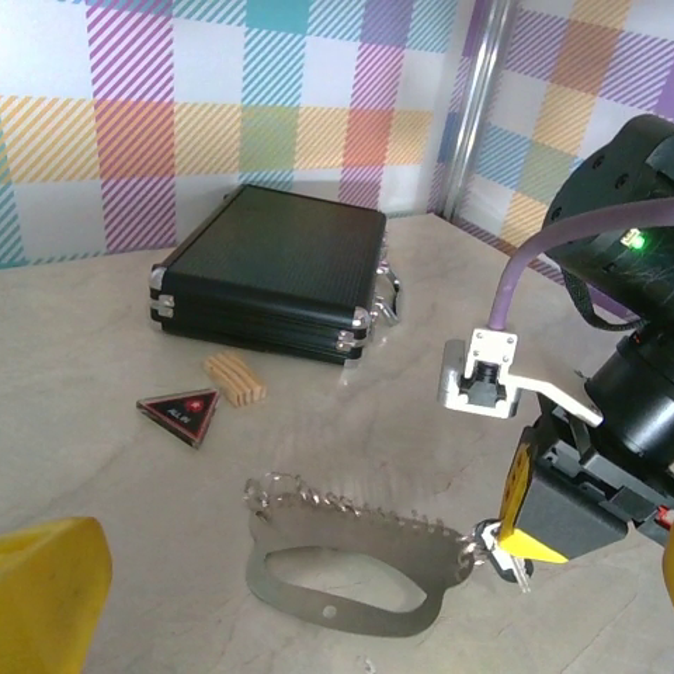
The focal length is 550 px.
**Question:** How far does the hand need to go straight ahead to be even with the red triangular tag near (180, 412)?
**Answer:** That'd be 302 mm.

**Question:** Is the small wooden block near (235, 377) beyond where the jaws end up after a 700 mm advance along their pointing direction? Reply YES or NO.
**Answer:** NO

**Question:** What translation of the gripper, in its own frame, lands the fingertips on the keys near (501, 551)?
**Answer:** The keys near (501, 551) are 70 mm to the right, 179 mm down and 166 mm forward.

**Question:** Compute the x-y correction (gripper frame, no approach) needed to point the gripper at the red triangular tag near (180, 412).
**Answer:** The alignment correction needed for the red triangular tag near (180, 412) in the gripper frame is 160 mm to the left and 173 mm down.

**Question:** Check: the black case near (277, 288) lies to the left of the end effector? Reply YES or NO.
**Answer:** YES

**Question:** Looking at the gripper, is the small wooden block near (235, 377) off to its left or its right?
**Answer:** I'd say left.

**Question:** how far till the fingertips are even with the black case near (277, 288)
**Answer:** Approximately 419 mm.

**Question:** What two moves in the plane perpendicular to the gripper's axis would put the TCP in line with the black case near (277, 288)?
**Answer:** The in-plane displacement from the gripper axis to the black case near (277, 288) amounts to 97 mm to the left and 112 mm down.

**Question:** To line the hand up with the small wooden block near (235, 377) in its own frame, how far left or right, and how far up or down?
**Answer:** The in-plane displacement from the gripper axis to the small wooden block near (235, 377) amounts to 126 mm to the left and 167 mm down.

